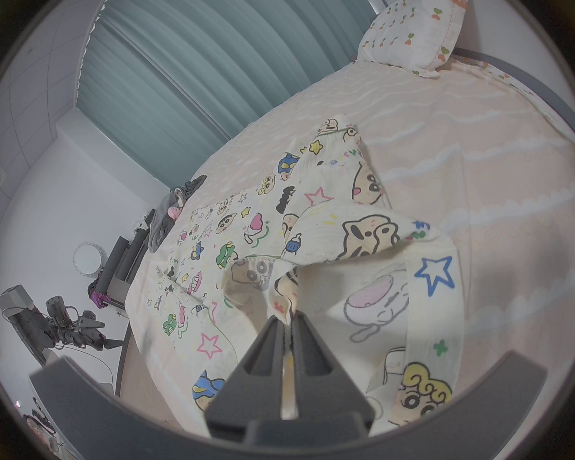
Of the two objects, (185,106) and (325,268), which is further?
(185,106)

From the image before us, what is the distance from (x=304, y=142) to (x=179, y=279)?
40.6 centimetres

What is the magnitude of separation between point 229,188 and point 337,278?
15.56 inches

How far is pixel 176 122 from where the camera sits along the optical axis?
131.9 centimetres

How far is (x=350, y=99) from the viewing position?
322 mm

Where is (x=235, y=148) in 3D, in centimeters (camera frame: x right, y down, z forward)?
(-28.0, -44.2, 78.9)

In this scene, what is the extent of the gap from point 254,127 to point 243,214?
81.9 centimetres

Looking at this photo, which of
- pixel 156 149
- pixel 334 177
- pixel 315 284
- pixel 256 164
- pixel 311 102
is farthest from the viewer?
pixel 156 149

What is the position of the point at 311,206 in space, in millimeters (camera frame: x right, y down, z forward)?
(23, -22, 154)

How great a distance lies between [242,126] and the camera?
1.379 meters

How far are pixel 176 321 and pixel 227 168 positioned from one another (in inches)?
21.91

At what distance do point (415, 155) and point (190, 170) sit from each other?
2401 mm

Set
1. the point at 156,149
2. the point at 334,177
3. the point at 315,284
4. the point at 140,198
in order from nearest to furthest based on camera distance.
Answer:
the point at 315,284
the point at 334,177
the point at 156,149
the point at 140,198

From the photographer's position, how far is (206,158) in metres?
1.725

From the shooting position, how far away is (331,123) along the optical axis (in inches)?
9.42

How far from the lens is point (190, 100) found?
112.5 centimetres

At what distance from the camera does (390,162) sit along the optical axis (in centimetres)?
16.1

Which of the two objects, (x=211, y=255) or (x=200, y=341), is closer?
(x=200, y=341)

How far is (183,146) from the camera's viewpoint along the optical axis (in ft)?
5.201

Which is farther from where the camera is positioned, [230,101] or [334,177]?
[230,101]

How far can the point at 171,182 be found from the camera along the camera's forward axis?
2.141 metres

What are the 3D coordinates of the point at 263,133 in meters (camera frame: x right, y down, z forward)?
(-0.097, -0.400, 0.602)

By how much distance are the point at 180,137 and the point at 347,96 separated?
1927 millimetres
